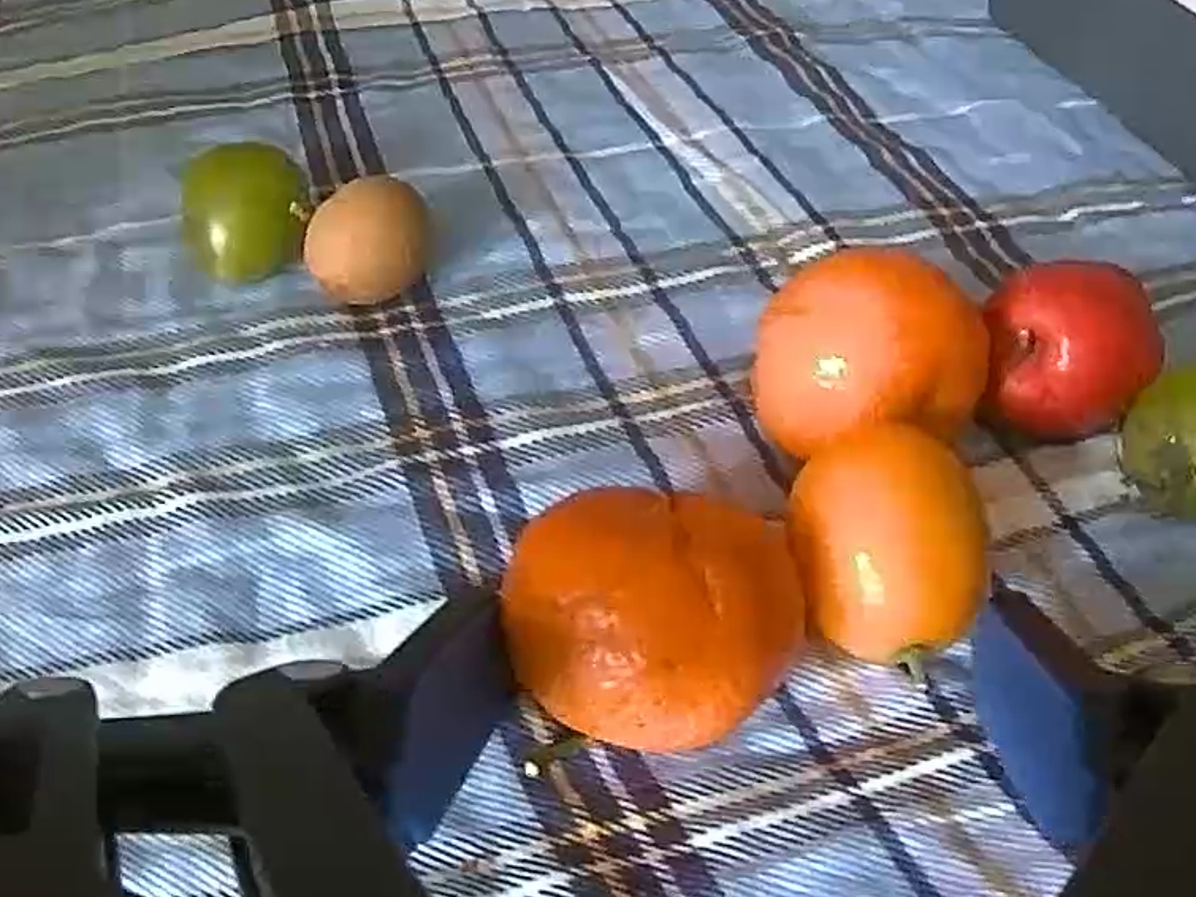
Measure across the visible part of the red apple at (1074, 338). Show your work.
True size ≈ 3.1 cm
Endpoints: (1074, 260), (1074, 441)
Size in pixels = 441 - 260 = 181 px
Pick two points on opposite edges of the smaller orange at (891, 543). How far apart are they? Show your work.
True size ≈ 3.5 cm
Endpoints: (865, 425), (918, 663)
Size in pixels = √((918 - 865)² + (663 - 425)²) = 244 px
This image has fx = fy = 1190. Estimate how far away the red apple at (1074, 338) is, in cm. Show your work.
Depth = focal length × true size / size in pixels = 1190 × 3.1 / 181 = 20.4 cm
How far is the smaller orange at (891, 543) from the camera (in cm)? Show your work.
Depth = focal length × true size / size in pixels = 1190 × 3.5 / 244 = 17.1 cm
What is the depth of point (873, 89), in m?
0.312
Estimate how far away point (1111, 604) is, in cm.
18.1
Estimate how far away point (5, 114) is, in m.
0.265
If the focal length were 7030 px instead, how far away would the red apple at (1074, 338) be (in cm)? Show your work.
Depth = focal length × true size / size in pixels = 7030 × 3.1 / 181 = 120.4 cm
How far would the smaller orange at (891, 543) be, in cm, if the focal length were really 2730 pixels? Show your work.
Depth = focal length × true size / size in pixels = 2730 × 3.5 / 244 = 39.2 cm
